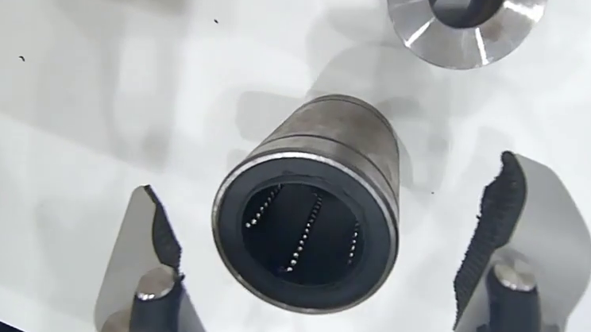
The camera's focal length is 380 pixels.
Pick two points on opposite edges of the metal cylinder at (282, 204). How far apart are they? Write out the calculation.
Actual span ≈ 4.8 cm
Endpoints: (214, 204), (397, 204)
Span in pixels = 397 − 214 = 183 px
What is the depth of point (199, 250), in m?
0.196
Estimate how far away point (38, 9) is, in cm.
15.9
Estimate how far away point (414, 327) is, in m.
0.192
